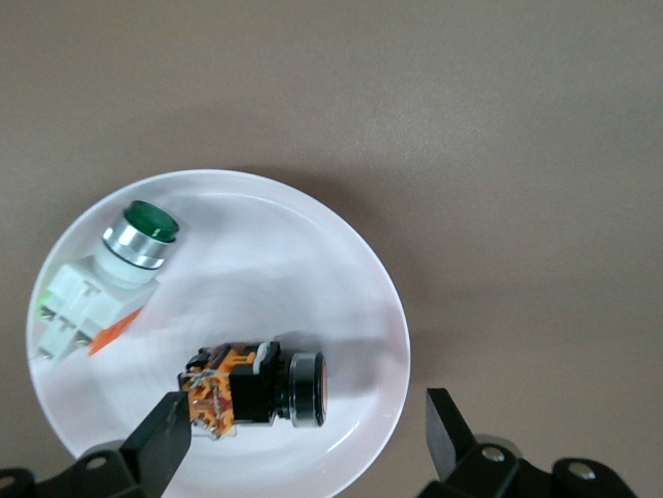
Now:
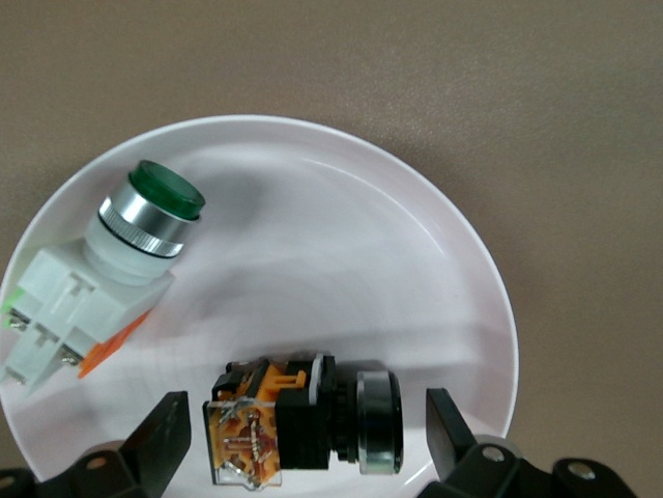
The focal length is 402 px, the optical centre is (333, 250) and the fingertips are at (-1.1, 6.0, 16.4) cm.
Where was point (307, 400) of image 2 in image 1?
[252, 370]
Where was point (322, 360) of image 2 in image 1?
[269, 344]
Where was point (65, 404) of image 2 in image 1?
[80, 374]
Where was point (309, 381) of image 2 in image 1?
[255, 358]
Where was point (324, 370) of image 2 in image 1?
[269, 351]
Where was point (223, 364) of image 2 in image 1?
[196, 348]
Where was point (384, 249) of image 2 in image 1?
[315, 262]
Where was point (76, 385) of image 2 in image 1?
[87, 360]
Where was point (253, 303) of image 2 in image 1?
[218, 302]
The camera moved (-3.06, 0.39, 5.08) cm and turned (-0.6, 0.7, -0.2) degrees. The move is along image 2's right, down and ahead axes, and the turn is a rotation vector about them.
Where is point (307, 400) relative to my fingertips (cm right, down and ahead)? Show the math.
Match in image 1: (252, 370)
Lens distortion: small
Without the rotation = (252, 370) rotated by (0.6, -0.7, 0.2) degrees = (247, 365)
Disparity in x = 247 - 307 = -60 px
Pixels from centre = 247 - 333 = -86 px
Depth = (focal length * move right - pixels from centre * move ahead) / disparity = (402 * (-3.06) - (-86) * 5.08) / (-60) = (-1230.12 - (-436.88)) / (-60) = -793.24 / (-60) = 13.2 cm
Right of the camera = (x - centre x) * depth / focal length = (307 - 333) * 13.2 / 402 = -0.9 cm
Down from the camera = (y - centre y) * depth / focal length = (400 - 250) * 13.2 / 402 = 4.9 cm
From the fingertips = (right, down, depth) - fingertips = (-0.9, 4.9, 13.2) - (-1.1, 6.0, 16.4) = (0.2, -1.1, -3.2) cm
If I closed now, would that point be between the fingertips? maybe
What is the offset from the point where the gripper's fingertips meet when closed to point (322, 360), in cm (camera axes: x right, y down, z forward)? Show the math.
Match in image 1: (269, 344)
Lens distortion: small
Without the rotation = (269, 344) rotated by (0.6, -0.7, 0.2) degrees = (264, 340)
Disparity in x = 264 - 322 = -58 px
Pixels from centre = 264 - 333 = -69 px
Depth = (focal length * move right - pixels from centre * move ahead) / disparity = (402 * (-3.06) - (-69) * 5.08) / (-58) = (-1230.12 - (-350.52)) / (-58) = -879.6 / (-58) = 15.2 cm
Right of the camera = (x - centre x) * depth / focal length = (322 - 333) * 15.2 / 402 = -0.4 cm
Down from the camera = (y - centre y) * depth / focal length = (360 - 250) * 15.2 / 402 = 4.2 cm
From the fingertips = (right, down, depth) - fingertips = (-0.4, 4.2, 15.2) - (-1.1, 6.0, 16.4) = (0.7, -1.8, -1.2) cm
If I closed now, would that point be between the fingertips? no
